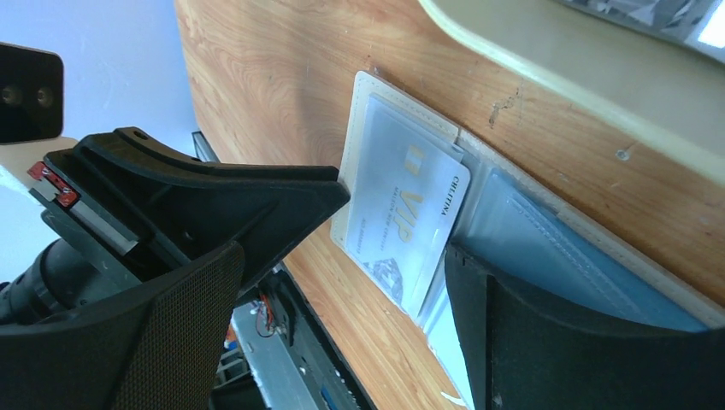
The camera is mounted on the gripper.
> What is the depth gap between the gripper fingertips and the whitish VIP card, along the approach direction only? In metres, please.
0.024
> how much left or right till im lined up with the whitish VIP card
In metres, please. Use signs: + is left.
-0.028
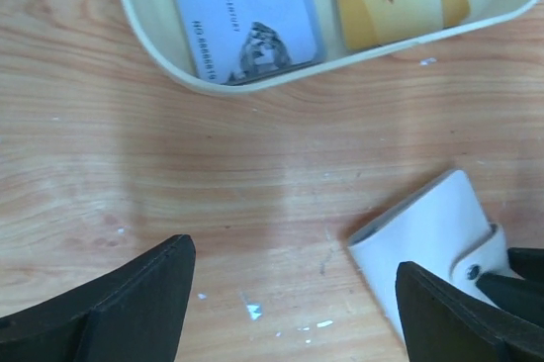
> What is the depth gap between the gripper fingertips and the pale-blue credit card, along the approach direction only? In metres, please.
0.105
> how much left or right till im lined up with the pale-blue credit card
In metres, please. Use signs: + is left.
0.019
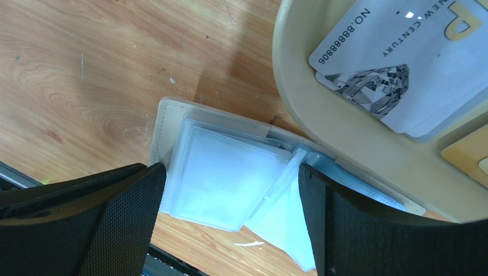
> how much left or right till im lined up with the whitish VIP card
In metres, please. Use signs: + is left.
-0.065
